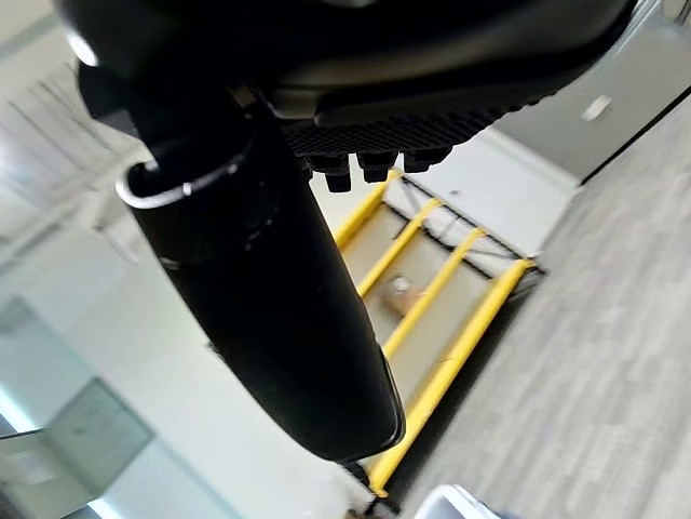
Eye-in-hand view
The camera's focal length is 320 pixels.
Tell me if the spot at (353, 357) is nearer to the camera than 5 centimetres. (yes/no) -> No
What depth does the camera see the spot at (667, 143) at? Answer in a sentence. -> The z-distance from the camera to the spot at (667, 143) is 166.7 centimetres.
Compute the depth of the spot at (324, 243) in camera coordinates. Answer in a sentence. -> Seen from the camera, the spot at (324, 243) lies at a depth of 6.4 centimetres.
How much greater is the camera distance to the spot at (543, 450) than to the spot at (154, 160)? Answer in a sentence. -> How much farther the spot at (543, 450) is than the spot at (154, 160) from the camera: 99.9 centimetres.
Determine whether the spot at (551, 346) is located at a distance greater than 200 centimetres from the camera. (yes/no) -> No
